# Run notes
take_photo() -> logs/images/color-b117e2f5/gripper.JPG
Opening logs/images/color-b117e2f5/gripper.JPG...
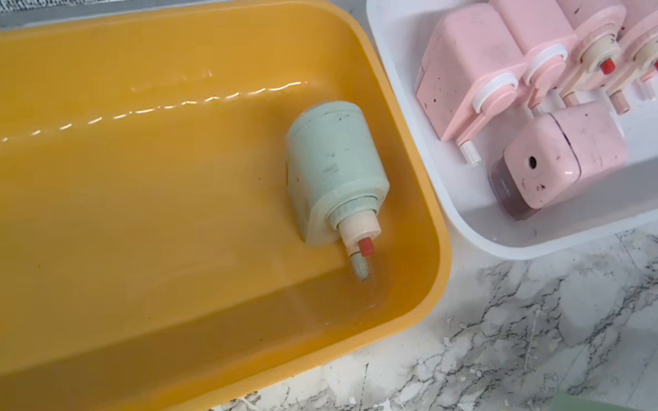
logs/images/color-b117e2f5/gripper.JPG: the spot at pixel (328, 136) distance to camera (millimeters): 237
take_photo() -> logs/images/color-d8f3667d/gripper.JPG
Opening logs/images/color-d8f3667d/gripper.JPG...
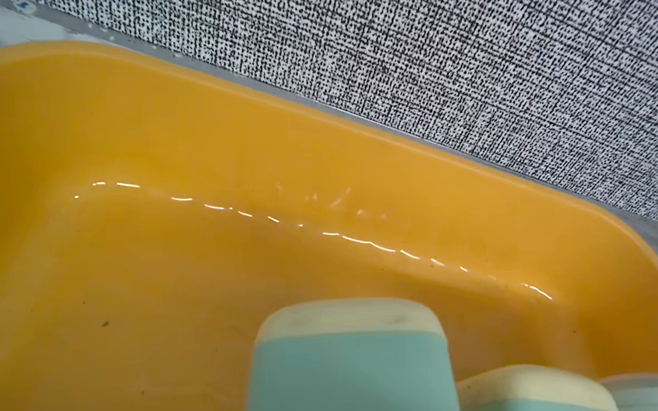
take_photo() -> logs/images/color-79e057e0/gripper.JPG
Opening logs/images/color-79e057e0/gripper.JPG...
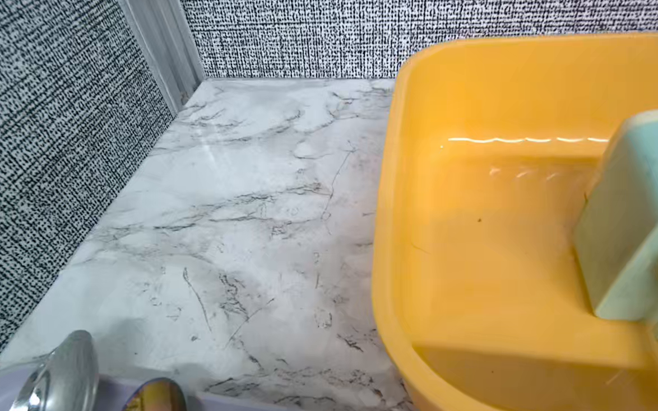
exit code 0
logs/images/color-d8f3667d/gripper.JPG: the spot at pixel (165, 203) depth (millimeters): 216
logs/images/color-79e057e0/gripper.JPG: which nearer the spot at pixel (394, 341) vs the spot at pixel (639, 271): spot at pixel (394, 341)
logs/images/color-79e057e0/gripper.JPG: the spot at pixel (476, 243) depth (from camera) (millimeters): 228
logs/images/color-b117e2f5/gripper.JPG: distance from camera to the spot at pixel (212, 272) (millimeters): 280
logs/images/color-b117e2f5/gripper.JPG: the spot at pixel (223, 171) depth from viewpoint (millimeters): 313
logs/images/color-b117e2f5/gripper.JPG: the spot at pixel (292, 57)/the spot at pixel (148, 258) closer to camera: spot at pixel (148, 258)
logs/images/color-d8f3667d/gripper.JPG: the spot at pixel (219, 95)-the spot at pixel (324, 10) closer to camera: spot at pixel (219, 95)
